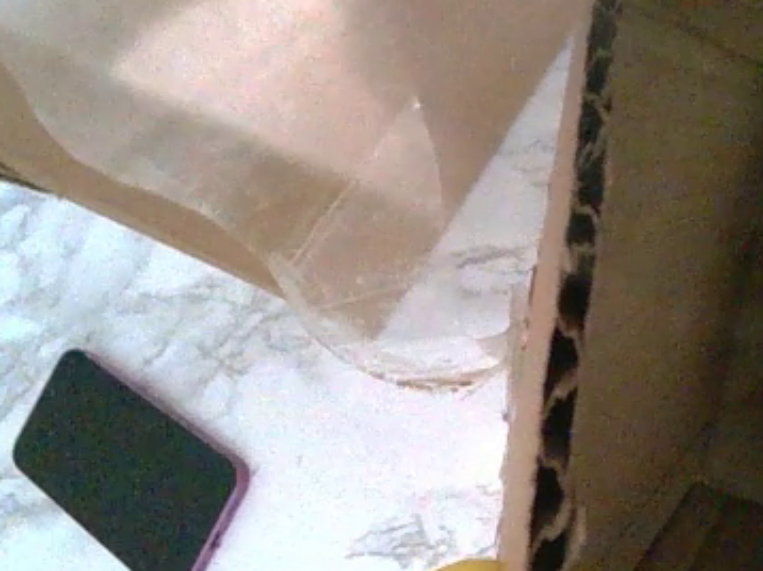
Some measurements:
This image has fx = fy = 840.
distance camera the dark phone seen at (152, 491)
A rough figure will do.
Looking through the camera, the dark phone seen at (152, 491) is about 40 cm away.
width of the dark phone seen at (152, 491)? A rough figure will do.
Width-wise, the dark phone seen at (152, 491) comes in at 7 cm.
